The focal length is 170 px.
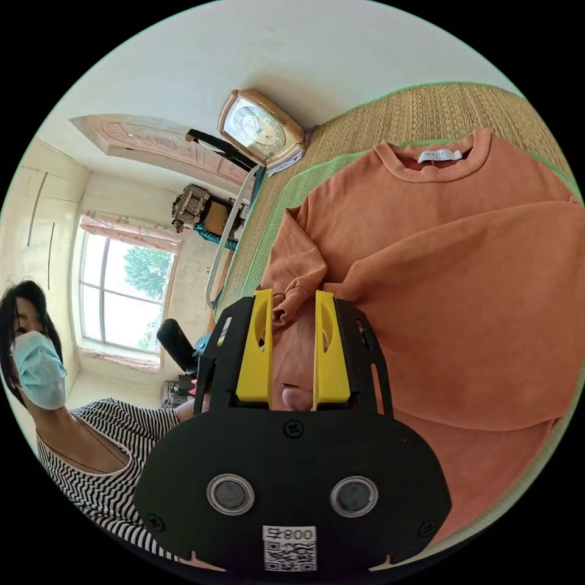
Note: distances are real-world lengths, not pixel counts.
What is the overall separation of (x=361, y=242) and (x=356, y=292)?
0.097 metres

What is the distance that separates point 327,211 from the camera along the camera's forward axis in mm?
331

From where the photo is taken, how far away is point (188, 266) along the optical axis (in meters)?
2.558

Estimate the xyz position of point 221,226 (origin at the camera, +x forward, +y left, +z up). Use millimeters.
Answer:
(2063, 974, 942)

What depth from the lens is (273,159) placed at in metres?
0.660

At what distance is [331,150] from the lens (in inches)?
14.91

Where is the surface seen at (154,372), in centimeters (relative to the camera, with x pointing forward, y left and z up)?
(266.7, 295.4, -160.8)

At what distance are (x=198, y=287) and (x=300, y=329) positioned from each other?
9.821ft

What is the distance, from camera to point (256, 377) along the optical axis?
0.215 feet

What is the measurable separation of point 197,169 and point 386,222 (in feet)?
6.546

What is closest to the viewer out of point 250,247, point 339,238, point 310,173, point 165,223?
point 339,238

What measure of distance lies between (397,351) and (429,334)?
0.042 m

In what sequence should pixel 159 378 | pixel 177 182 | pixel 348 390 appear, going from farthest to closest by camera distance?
pixel 159 378
pixel 177 182
pixel 348 390

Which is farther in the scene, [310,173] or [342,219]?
[310,173]

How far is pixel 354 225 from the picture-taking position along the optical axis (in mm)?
271

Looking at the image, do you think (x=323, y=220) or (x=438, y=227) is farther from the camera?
(x=323, y=220)

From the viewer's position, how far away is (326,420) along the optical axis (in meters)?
0.046

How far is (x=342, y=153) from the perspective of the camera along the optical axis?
13.20 inches

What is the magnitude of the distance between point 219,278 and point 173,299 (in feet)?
3.093

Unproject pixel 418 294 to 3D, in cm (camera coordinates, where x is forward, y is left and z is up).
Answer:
(16.1, -14.0, 0.2)

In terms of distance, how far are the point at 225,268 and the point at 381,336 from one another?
304.6cm

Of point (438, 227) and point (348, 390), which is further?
point (438, 227)

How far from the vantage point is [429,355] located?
14.0cm
